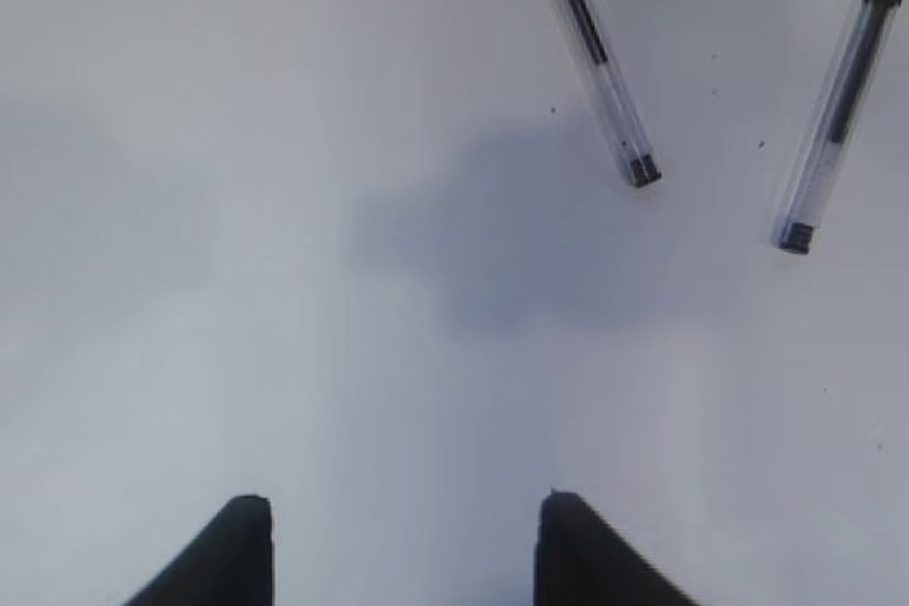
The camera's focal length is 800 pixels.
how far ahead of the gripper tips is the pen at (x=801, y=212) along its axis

163 mm

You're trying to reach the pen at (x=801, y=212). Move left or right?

Right

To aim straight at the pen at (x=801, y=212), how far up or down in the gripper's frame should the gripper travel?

17 mm up

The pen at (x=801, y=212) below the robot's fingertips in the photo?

No

